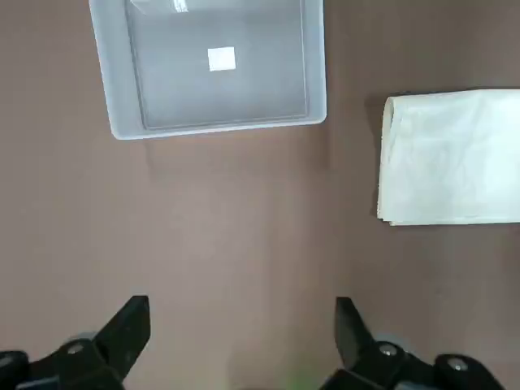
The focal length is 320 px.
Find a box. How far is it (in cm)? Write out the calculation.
Position in the image: (114, 90)
Opposite edges: (100, 70), (324, 62)
Span in pixels = √((324 − 100)² + (70 − 62)²) = 224 px
Actual span ≈ 33.0 cm
Distance from the camera = focal length × actual span ÷ span in pixels = 320 × 33.0 ÷ 224 = 47.1 cm
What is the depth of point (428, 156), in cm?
56.0
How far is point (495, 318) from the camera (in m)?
0.634
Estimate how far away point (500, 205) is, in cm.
56.9
